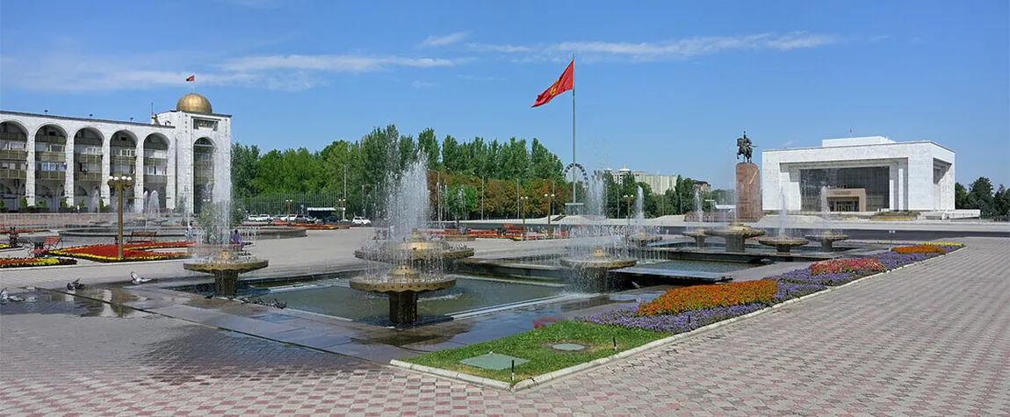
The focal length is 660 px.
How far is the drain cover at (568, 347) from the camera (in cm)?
641.4
